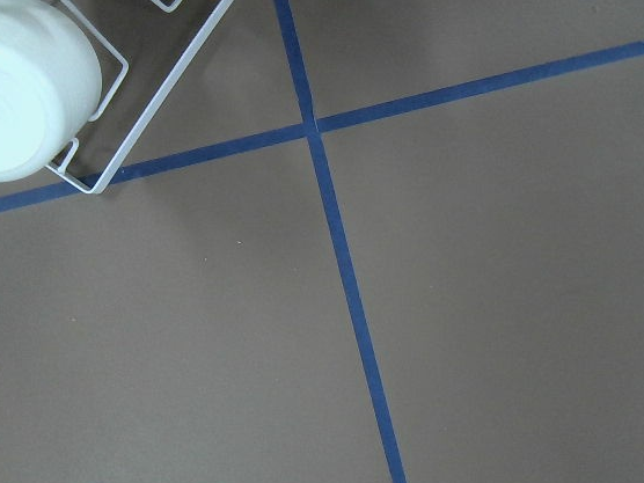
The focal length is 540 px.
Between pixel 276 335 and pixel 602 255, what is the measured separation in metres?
0.23

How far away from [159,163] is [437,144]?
0.623 ft

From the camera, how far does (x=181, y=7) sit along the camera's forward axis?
1.188 ft

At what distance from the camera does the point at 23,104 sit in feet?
0.72

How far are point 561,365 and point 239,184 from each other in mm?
259

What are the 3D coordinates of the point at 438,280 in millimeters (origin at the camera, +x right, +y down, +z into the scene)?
(81, 28, 374)

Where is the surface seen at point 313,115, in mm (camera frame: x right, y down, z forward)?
(-6, -86, 367)

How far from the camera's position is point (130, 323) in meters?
0.38

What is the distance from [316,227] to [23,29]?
0.667 feet

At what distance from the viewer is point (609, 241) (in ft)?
1.22

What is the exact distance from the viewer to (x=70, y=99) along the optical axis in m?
0.24

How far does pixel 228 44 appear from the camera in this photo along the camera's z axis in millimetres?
365

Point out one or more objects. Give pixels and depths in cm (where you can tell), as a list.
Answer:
- white wire rack (159, 97)
- white cup (24, 83): 22.0 cm
- brown worktop (524, 309): 37.4 cm

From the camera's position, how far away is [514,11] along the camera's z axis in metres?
0.36

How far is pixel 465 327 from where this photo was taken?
37.6 cm
